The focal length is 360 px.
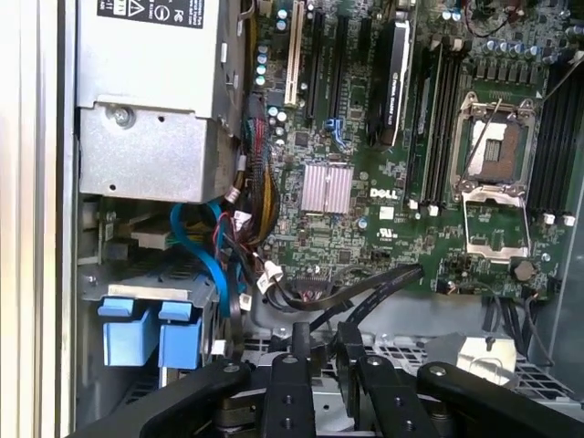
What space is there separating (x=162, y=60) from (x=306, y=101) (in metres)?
0.166

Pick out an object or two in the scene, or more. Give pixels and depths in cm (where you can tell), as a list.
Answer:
- disk [181,337]: 20.5 cm
- similar blue carrier [127,335]: 20.2 cm
- black cables [383,284]
- blue cable [203,253]

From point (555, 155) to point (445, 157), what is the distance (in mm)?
110

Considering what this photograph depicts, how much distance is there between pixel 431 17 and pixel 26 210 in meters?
0.333

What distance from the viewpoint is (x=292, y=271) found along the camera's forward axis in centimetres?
34.4

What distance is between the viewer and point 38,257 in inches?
7.00

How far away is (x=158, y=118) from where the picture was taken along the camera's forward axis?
0.179 m

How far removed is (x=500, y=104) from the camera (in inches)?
12.87

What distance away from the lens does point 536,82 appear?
330mm

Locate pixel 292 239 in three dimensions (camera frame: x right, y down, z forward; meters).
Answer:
(0.000, 0.015, 0.339)

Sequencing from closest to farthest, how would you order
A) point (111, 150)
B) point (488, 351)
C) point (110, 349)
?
1. point (111, 150)
2. point (110, 349)
3. point (488, 351)

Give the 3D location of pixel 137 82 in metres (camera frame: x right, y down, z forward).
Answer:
(-0.076, -0.068, 0.175)

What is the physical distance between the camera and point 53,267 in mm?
180

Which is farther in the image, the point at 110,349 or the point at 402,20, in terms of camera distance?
the point at 402,20

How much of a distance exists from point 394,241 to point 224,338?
7.12 inches

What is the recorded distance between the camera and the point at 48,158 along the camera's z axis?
173 mm

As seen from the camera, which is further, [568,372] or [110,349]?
[568,372]

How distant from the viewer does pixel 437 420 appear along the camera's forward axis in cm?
10.5
